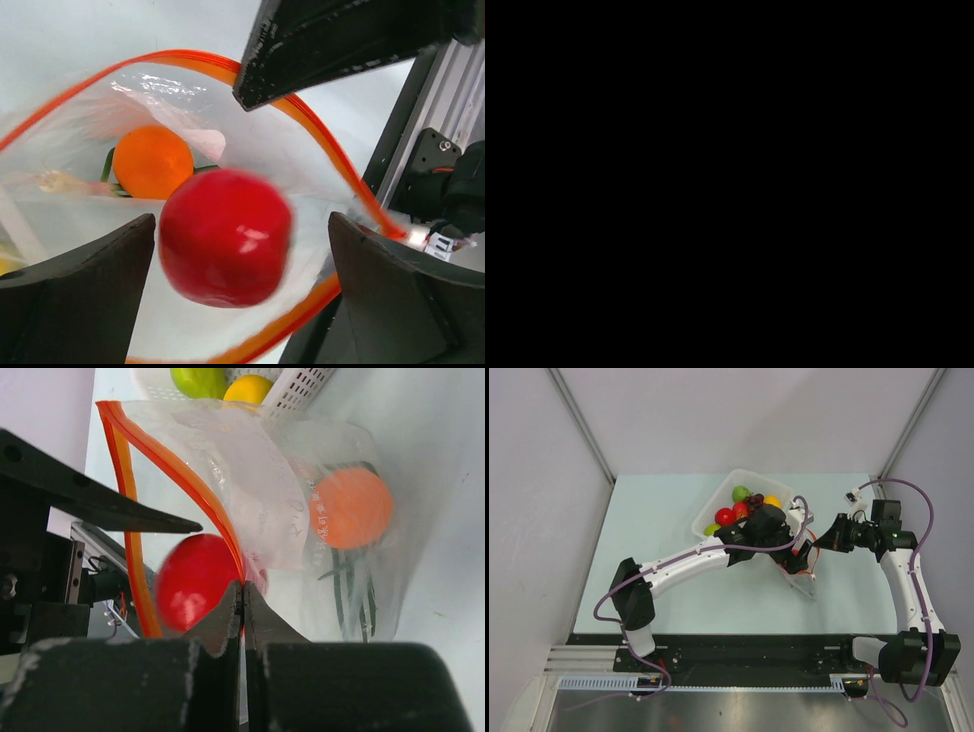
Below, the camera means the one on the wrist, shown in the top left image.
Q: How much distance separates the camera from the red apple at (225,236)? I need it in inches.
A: Maybe 5.0 in.
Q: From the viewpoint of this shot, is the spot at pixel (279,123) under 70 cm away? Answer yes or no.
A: yes
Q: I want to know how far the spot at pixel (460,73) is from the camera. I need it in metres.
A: Its depth is about 0.452 m.
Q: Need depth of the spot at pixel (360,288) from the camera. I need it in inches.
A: It's about 4.2 in away.
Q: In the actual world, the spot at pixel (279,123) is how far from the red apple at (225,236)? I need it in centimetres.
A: approx 27.0 cm
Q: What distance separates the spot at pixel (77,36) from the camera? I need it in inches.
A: Depth: 12.8 in.
